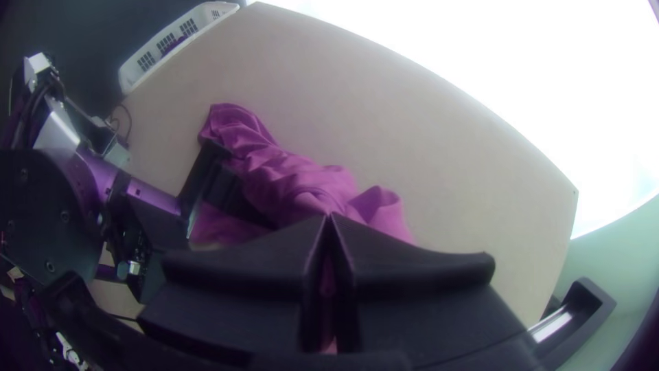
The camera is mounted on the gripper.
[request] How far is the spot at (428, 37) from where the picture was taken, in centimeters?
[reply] I'd say 56 cm.
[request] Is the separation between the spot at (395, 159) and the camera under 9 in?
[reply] no
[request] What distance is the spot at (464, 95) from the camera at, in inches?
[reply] It's about 18 in away.
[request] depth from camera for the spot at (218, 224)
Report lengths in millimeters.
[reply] Approximately 338 mm.
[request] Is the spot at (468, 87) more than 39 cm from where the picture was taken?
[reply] yes
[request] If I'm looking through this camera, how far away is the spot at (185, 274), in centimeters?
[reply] Somewhere near 4 cm.
